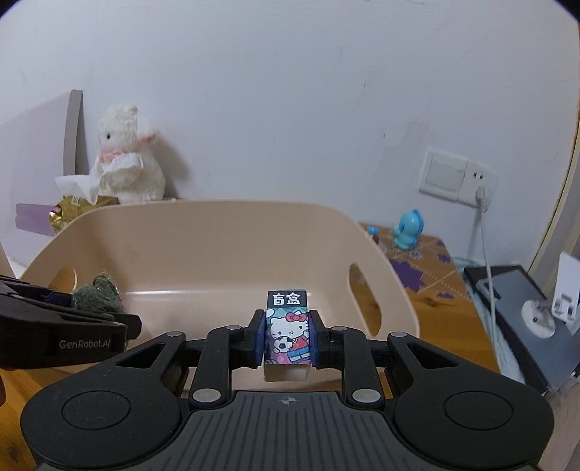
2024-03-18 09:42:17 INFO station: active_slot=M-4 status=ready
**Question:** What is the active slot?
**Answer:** The active slot is M-4.

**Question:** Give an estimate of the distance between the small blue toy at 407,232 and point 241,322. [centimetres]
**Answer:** 30.6 cm.

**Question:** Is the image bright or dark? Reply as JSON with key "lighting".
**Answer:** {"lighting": "bright"}

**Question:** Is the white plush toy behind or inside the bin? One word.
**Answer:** Behind

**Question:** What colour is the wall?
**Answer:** The wall is a pale greyish white.

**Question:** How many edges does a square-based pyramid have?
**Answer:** A square-based pyramid has eight edges.

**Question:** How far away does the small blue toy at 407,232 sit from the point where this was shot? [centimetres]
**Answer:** 42.1 cm.

